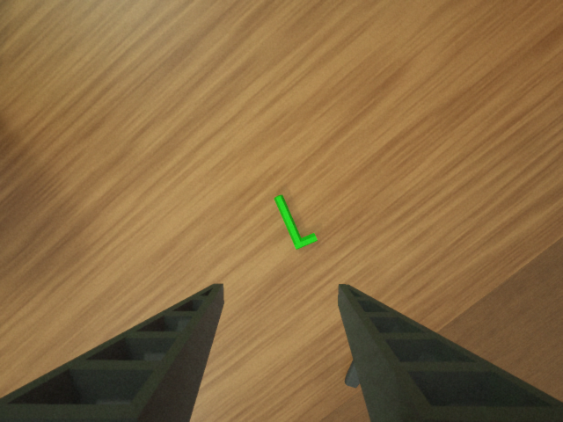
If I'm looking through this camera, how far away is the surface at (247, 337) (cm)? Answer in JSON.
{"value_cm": 26.8}
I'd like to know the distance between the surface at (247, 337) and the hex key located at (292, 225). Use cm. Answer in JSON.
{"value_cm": 11.1}
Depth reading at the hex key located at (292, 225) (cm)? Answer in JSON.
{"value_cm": 24.5}
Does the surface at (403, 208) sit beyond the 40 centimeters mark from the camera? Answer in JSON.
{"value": false}
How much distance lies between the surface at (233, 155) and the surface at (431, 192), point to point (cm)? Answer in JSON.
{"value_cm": 16.8}
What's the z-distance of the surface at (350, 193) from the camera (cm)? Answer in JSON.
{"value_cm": 24.9}
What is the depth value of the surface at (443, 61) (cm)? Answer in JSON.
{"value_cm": 23.4}
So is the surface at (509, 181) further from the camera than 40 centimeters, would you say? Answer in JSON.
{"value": false}
